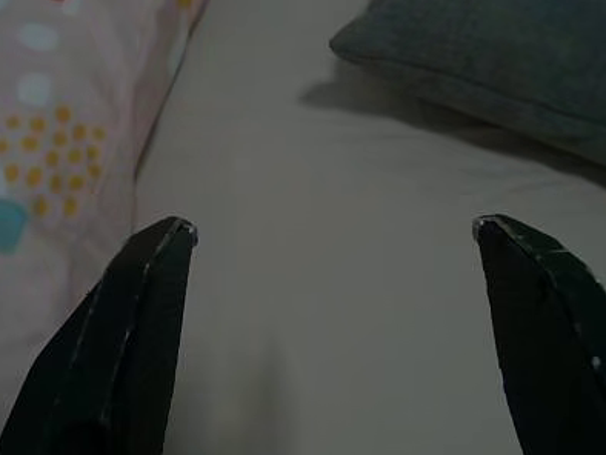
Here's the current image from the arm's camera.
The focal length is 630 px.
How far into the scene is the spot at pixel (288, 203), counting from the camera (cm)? 40.2cm
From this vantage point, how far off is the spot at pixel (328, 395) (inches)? 13.7in
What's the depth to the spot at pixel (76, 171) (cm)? 31.6cm
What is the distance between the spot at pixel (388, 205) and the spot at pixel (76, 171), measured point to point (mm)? 190mm
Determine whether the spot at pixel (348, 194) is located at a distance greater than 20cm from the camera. yes
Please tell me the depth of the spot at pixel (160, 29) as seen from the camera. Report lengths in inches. 14.9in
